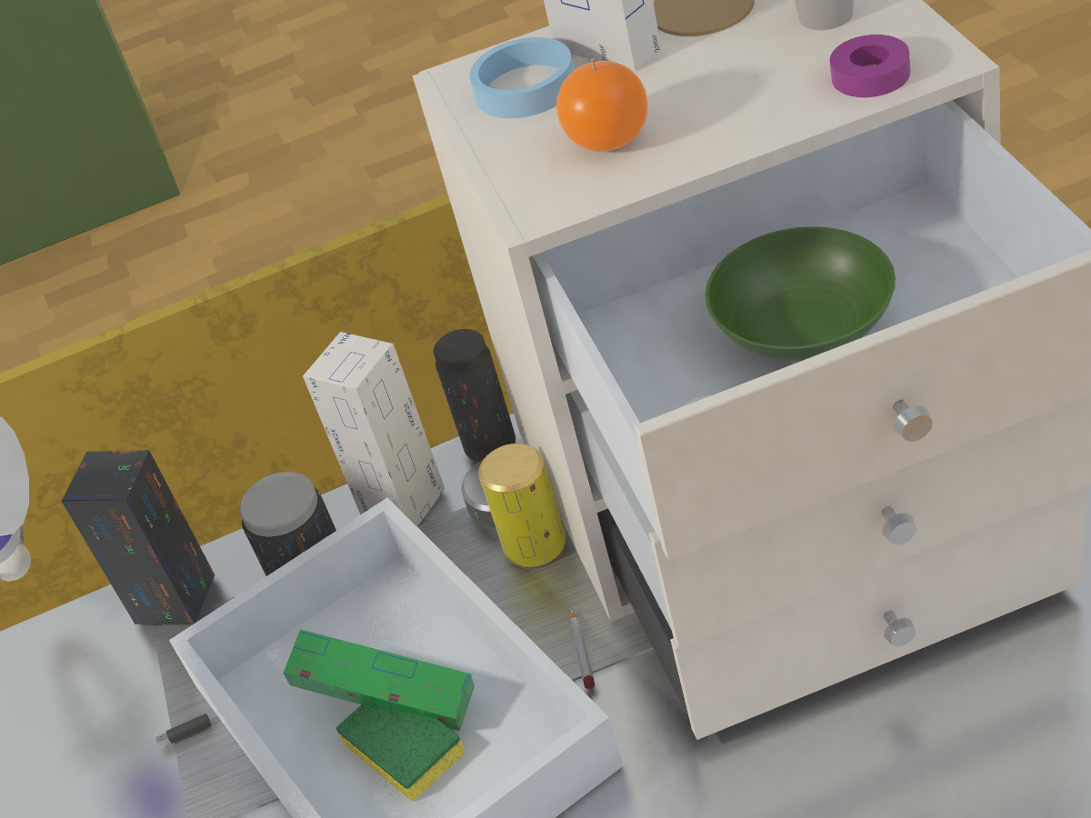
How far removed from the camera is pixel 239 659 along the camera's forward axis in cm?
162.2

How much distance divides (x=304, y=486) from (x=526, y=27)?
8.267ft

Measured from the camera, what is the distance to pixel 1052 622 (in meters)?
1.472

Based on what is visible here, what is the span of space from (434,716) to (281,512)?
0.917ft

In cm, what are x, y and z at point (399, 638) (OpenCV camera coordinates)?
(-14.7, 23.1, 160.9)

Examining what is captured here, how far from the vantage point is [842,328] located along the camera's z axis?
1329mm

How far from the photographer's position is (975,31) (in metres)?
3.533

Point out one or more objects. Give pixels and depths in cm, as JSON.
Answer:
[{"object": "bowl", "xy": [800, 292], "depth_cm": 137.1}, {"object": "can", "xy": [522, 504], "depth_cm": 157.8}]

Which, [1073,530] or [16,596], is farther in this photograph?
[16,596]

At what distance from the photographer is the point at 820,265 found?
137.0 centimetres

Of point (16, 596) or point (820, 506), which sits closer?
point (820, 506)

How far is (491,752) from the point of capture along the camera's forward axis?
148.7 cm

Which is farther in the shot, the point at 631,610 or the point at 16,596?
the point at 16,596

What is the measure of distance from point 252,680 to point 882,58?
0.851 m

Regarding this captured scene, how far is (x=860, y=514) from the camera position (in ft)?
4.228

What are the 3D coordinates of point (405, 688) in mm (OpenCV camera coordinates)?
(-130, 261, 1494)

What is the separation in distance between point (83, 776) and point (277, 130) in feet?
8.162

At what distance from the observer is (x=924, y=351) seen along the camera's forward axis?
114.0 cm
